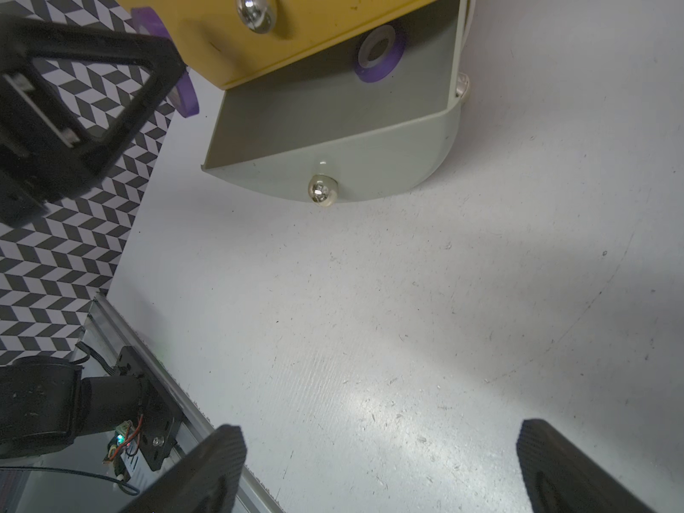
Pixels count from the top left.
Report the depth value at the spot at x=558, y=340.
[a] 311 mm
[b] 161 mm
[b]
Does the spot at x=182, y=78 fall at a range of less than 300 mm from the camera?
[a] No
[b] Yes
[b]
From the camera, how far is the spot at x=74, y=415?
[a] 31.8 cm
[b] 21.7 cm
[a]
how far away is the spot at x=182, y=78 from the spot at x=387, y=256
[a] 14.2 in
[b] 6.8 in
[b]
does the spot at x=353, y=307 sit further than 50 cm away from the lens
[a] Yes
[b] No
[b]
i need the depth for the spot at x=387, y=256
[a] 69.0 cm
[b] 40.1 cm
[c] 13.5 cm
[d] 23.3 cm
[d]
